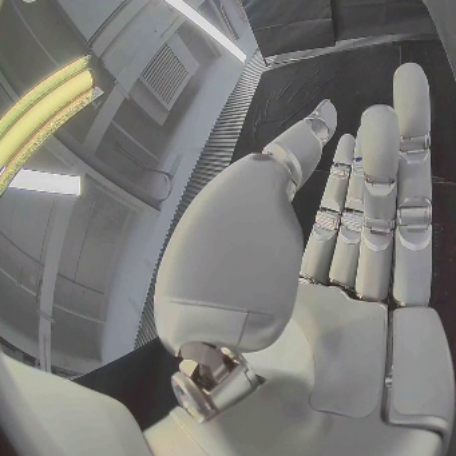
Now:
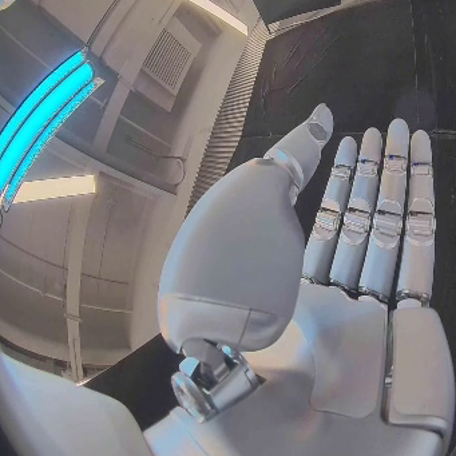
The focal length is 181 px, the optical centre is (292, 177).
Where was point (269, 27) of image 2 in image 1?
[266, 59]
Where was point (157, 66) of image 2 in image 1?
[154, 78]
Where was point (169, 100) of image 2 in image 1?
[162, 114]
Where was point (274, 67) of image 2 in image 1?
[267, 99]
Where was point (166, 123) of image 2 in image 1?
[157, 137]
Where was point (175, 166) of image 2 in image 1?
[162, 181]
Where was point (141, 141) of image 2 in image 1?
[130, 150]
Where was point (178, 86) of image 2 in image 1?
[173, 101]
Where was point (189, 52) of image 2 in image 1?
[186, 70]
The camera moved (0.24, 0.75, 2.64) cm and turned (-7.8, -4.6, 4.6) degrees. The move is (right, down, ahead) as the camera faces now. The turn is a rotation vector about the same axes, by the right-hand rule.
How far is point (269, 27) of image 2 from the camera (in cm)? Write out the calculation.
Same point in image 1: (266, 59)
Lens distortion: too large to triangulate
Estimated depth ≈ 139.3 cm
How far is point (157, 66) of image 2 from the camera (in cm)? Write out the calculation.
Same point in image 1: (154, 78)
Lens distortion: too large to triangulate
Estimated depth ≈ 136.8 cm
